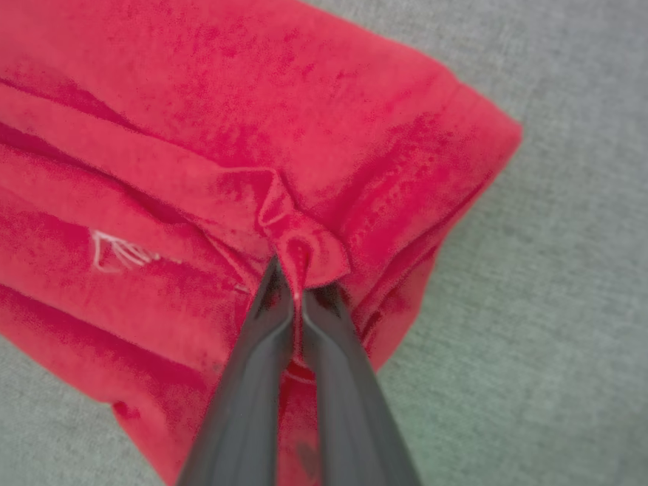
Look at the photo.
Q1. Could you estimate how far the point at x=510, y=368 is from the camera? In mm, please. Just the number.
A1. 102

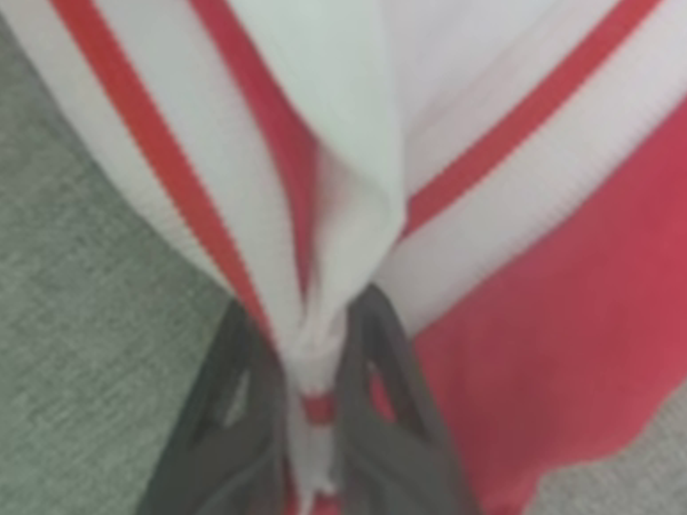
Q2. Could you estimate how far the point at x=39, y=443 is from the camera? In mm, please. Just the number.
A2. 108

